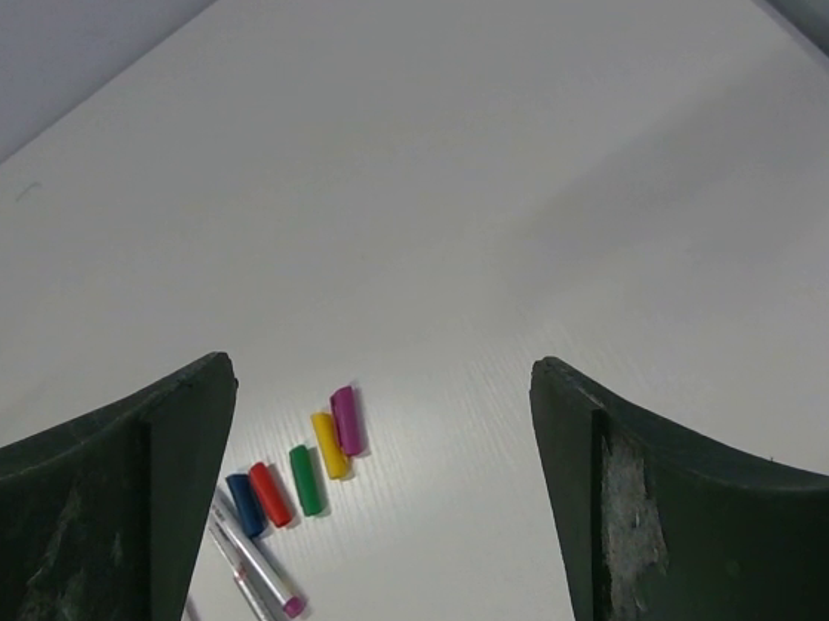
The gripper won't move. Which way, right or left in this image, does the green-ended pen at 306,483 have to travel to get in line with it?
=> right
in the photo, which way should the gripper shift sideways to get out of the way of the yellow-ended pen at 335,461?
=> right
